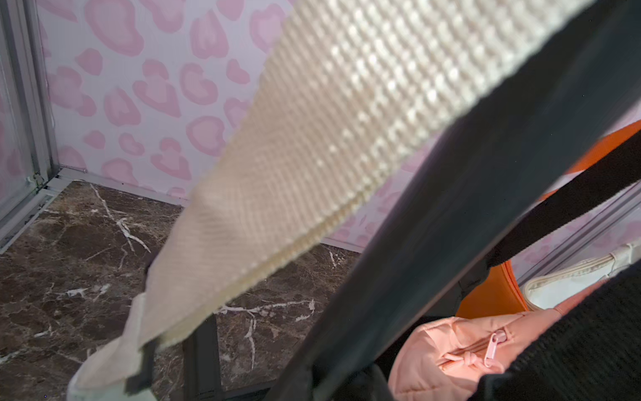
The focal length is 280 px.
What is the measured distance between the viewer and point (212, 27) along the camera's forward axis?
43.5 cm

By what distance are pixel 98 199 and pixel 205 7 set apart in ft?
1.099

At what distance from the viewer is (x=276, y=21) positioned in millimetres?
437

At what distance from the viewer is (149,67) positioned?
1.509 ft

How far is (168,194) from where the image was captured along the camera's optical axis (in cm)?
58.6

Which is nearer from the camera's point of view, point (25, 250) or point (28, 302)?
point (28, 302)

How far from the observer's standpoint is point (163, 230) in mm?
500

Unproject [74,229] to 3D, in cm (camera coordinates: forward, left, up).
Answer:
(44.3, 36.5, -4.2)

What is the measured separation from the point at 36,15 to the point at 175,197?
28.8 cm

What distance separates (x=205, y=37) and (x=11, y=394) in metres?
0.455

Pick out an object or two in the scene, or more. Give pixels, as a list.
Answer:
- cream strap [337, 142]

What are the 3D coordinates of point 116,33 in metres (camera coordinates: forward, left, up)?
(0.433, 0.287, 0.219)

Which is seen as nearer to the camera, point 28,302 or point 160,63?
point 28,302

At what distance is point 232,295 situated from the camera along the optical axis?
0.074 meters

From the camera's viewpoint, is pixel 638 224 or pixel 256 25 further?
pixel 638 224

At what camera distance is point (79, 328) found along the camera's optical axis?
0.352 metres

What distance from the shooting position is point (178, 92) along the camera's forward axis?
1.581ft

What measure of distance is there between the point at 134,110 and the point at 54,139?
0.494 feet
